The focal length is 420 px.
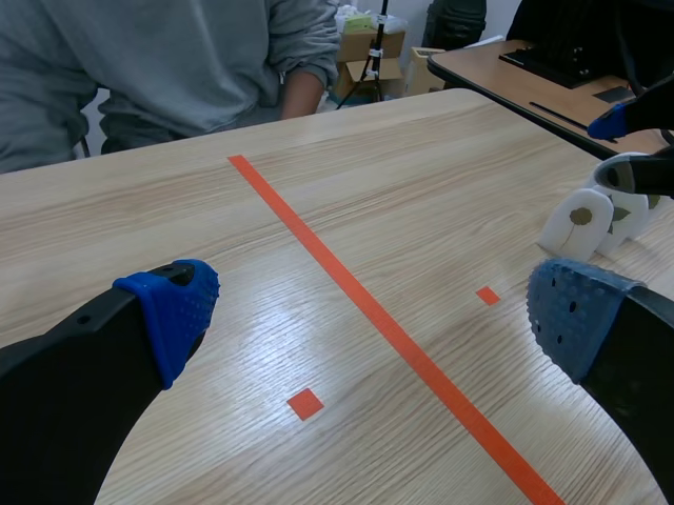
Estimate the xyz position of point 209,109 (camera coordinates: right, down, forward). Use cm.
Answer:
(-23.4, -27.2, 73.9)

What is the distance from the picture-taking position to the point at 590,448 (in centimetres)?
31.3

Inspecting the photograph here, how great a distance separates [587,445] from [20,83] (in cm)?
78.1

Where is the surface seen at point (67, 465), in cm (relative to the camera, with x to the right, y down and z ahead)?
(-4.6, 3.4, 6.9)

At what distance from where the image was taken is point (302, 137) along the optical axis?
1.917ft

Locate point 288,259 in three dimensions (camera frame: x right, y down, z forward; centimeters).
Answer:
(-5.2, -0.3, 41.1)

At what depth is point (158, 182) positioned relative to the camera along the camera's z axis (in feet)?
1.527

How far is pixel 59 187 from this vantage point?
1.427 feet

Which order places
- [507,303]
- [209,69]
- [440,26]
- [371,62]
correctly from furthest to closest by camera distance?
[440,26]
[371,62]
[209,69]
[507,303]

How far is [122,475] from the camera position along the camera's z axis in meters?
0.257

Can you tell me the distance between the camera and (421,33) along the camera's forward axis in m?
2.222

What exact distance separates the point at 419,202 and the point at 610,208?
0.201m

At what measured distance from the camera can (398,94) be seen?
84.79 inches

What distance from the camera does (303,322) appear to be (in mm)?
359

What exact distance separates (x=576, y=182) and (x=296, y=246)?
17.56 inches

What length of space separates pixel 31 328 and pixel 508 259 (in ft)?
1.483

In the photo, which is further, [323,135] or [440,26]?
[440,26]

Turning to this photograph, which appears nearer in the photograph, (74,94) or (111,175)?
(111,175)

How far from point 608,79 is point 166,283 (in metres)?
1.198

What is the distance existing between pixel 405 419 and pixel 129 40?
62.8 centimetres

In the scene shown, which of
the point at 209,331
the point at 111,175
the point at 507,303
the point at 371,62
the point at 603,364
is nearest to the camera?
the point at 603,364

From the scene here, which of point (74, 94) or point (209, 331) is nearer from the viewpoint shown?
point (209, 331)

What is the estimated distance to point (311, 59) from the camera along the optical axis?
763 millimetres
